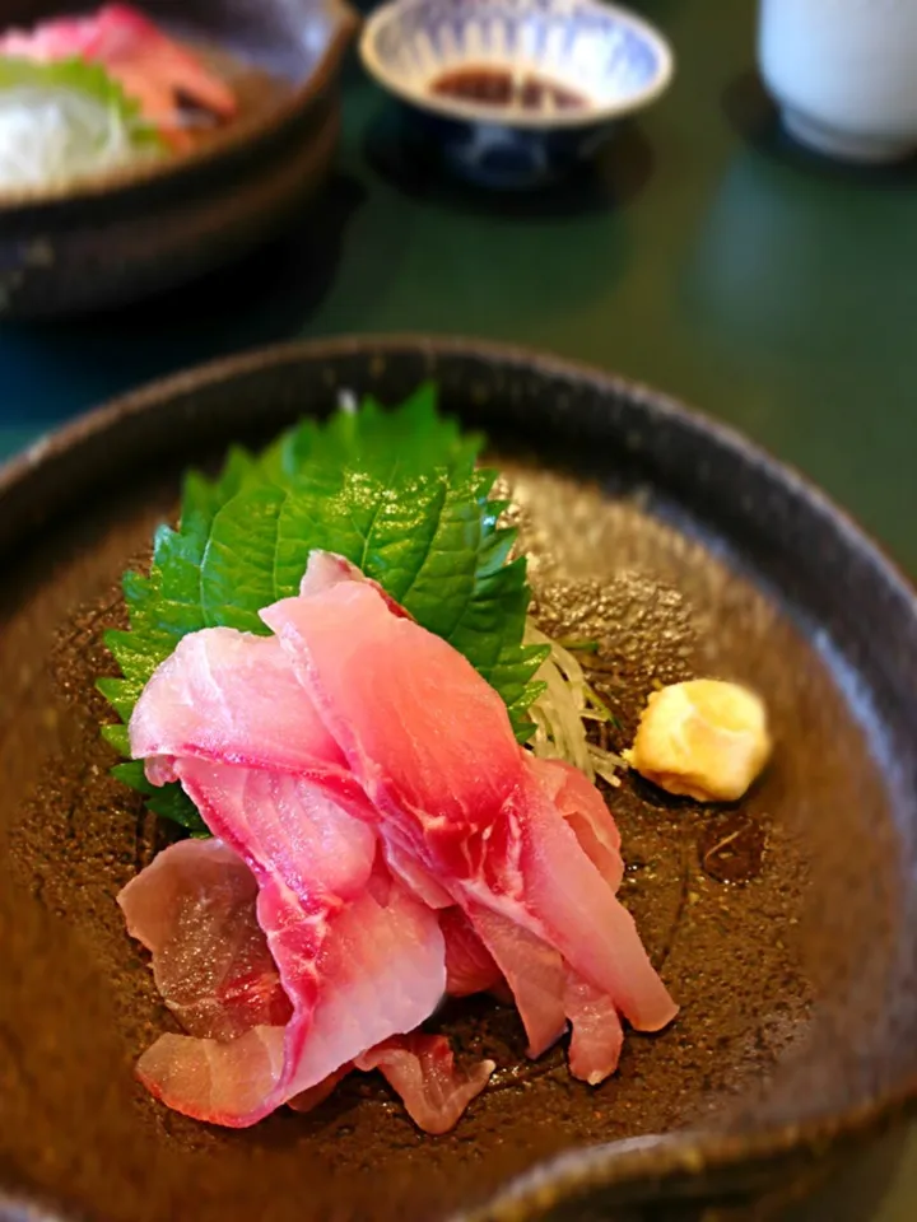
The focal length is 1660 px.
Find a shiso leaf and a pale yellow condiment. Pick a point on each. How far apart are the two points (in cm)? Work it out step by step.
Shiso leaf: pixel (350, 514), depth ≈ 25.5 cm
Pale yellow condiment: pixel (702, 740), depth ≈ 24.8 cm
Offset in the image plane ≈ 6.3 cm
Depth offset = 25.5 − 24.8 = 0.7 cm
Distance = √(offset in the image plane² + depth offset²) = √(6.3² + 0.7²) = 6.3 cm
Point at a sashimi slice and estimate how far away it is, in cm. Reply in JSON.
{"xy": [461, 784], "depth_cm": 22.8}
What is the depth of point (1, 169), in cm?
34.3
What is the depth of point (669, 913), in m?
0.241
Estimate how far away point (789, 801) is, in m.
0.251
